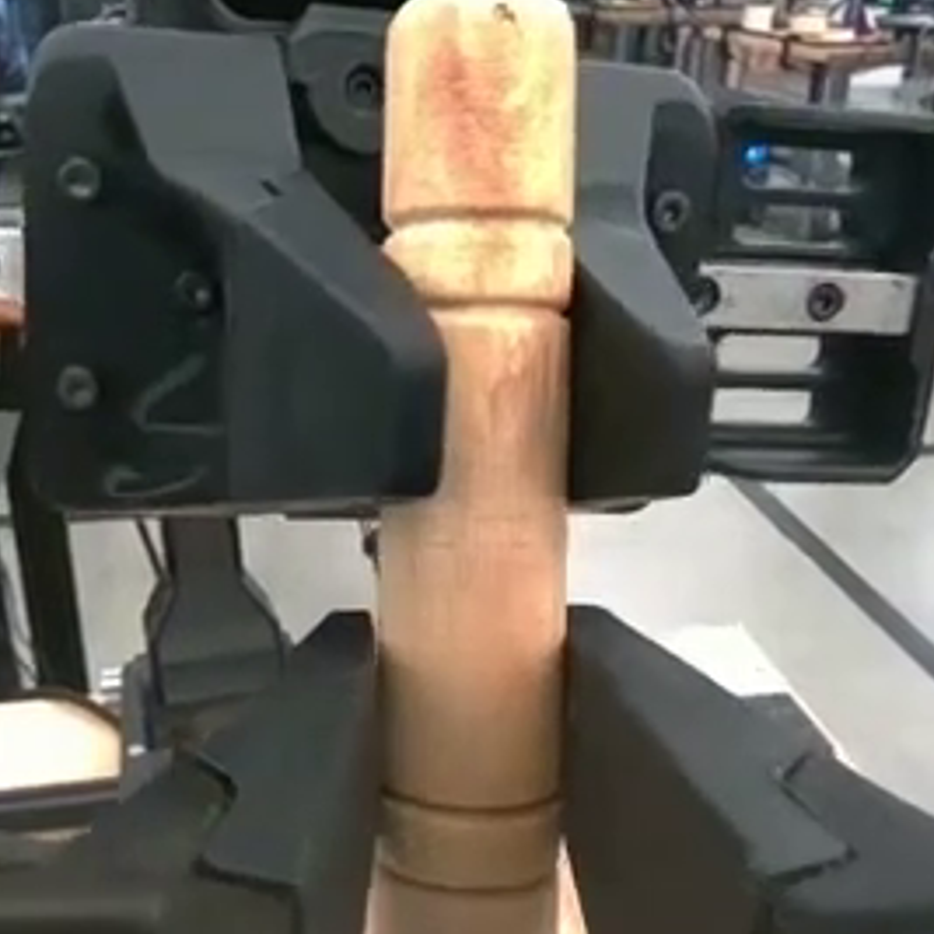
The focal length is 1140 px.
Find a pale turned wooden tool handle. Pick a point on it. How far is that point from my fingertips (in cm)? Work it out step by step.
Where the fingertips would meet: pixel (471, 654), depth ≈ 10.9 cm
Pale turned wooden tool handle: pixel (484, 33), depth ≈ 9.3 cm
Forward = object depth − fingertip depth = 9.3 − 10.9 = -1.6 cm
Right of the fingertips ≈ 0.0 cm
Down from the fingertips ≈ -5.4 cm
Total distance = √(forward² + right² + down²) = √((-1.6)² + 0.0² + (-5.4)²) = 5.6 cm
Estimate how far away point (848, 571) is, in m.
2.615
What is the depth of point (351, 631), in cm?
9.6
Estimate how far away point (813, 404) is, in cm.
18.9
